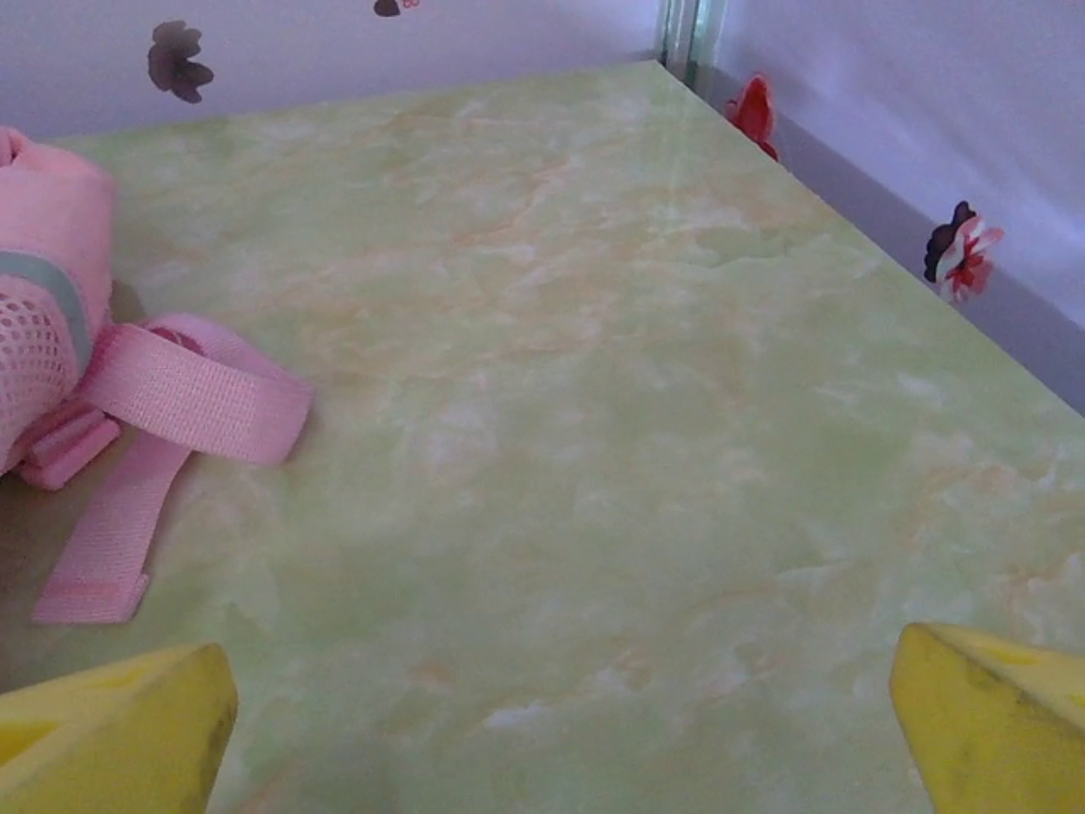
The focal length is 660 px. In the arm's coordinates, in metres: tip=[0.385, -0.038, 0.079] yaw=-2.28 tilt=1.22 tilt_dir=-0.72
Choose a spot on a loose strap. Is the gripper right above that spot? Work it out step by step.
Loose strap: pixel (170, 407)
Going straight down, the gripper lands at: (557, 802)
Error right in the picture ~ -0.104 m
Error up in the picture ~ 0.089 m
Picture right, in the arm's axes = (cos(yaw), sin(yaw)) = (cos(-2.28), sin(-2.28)) = (-0.651, -0.759)
Picture up, in the arm's axes = (-sin(yaw), cos(yaw)) = (0.759, -0.651)
Move = error right * picture right + error up * picture up = -0.104 * (-0.651, -0.759) + 0.089 * (0.759, -0.651) = (0.135, 0.021) m
Goal = tip + move = (0.385, -0.038) + (0.135, 0.021) = (0.520, -0.017) m
Length of the move = sqrt(0.135**2 + 0.021**2) = 0.137 m
Lined up (within 0.02 m)? 0.137 >= 0.02, so no
